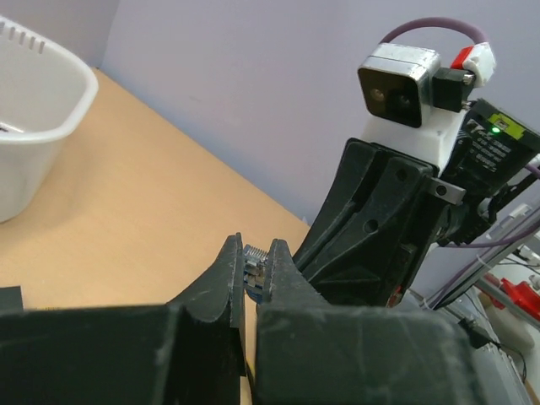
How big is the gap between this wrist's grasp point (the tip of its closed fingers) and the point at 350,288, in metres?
0.081

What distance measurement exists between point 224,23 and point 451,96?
0.683 meters

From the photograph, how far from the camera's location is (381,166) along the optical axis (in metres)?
0.202

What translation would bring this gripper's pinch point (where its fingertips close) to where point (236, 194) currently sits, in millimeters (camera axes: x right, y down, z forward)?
(-73, -44, 580)

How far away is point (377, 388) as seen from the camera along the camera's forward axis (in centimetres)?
2.9

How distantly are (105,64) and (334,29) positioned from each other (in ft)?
1.926

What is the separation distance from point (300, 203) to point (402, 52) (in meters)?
0.643

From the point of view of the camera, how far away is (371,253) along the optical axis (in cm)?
20.0

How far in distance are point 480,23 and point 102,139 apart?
0.732 metres

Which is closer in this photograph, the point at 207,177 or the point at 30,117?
the point at 30,117

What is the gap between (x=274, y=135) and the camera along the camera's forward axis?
78.3 centimetres

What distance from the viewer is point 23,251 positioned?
0.369 meters

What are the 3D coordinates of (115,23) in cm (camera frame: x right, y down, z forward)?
(-38.5, -45.0, 79.9)

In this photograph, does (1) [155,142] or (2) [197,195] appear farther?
(1) [155,142]

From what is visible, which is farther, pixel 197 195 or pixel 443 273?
pixel 443 273

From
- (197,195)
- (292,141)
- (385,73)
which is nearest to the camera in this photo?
(385,73)

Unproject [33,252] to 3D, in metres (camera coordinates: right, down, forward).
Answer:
(-0.274, 0.052, 0.375)

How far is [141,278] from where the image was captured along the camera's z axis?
43.0cm

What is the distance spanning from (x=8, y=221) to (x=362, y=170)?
412mm

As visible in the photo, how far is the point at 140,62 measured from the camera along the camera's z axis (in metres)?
0.816

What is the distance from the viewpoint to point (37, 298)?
13.43 inches

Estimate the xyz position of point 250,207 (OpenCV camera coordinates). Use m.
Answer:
(-0.049, 0.000, 0.725)

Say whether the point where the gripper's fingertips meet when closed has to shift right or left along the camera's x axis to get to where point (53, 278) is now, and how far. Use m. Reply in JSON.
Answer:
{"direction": "left", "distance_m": 0.239}

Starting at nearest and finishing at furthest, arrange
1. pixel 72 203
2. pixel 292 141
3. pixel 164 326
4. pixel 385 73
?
pixel 164 326, pixel 385 73, pixel 72 203, pixel 292 141

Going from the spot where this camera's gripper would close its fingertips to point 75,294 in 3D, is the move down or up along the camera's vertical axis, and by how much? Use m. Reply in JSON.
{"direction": "down", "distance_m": 0.081}

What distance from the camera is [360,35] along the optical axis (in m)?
0.663
